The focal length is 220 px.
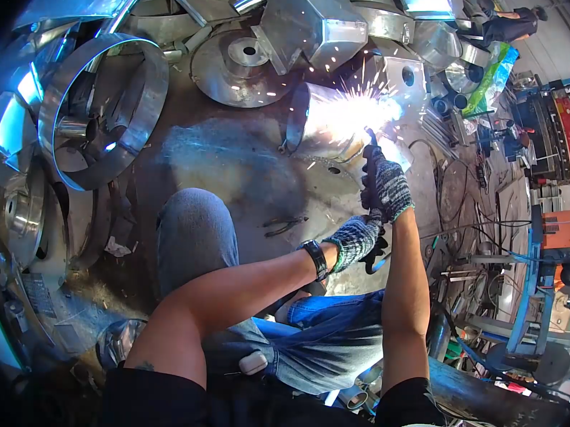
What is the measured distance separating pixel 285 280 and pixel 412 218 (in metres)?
0.253

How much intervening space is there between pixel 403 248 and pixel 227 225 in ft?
1.005

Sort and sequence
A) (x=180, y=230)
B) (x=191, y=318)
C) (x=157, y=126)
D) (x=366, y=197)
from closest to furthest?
(x=191, y=318)
(x=180, y=230)
(x=366, y=197)
(x=157, y=126)

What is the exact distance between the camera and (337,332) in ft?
1.473

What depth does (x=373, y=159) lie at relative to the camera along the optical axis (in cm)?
41.6

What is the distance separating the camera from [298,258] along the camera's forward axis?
1.049ft

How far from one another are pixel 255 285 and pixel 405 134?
3.737 feet

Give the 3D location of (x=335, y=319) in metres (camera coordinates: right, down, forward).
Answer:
(0.121, 0.263, 0.490)

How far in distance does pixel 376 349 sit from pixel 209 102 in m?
0.938

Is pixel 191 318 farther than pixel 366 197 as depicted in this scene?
No

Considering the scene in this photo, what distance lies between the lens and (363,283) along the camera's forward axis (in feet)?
3.024

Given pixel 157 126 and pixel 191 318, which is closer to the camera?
pixel 191 318

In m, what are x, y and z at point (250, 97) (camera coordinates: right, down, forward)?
(-0.138, -0.441, 0.756)

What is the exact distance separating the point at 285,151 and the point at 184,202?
1.873 ft

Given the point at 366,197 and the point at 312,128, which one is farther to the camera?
the point at 312,128

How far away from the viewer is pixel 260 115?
0.781 metres

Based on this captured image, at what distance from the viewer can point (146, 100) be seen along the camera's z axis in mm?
611

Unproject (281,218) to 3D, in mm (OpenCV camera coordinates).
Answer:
(-12, 20, 806)

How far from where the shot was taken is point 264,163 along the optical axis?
78.7cm

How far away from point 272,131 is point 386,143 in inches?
17.12

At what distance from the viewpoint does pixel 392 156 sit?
1.783 feet

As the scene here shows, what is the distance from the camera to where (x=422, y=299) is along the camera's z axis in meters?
0.320

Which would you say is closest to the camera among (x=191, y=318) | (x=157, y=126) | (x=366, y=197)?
(x=191, y=318)
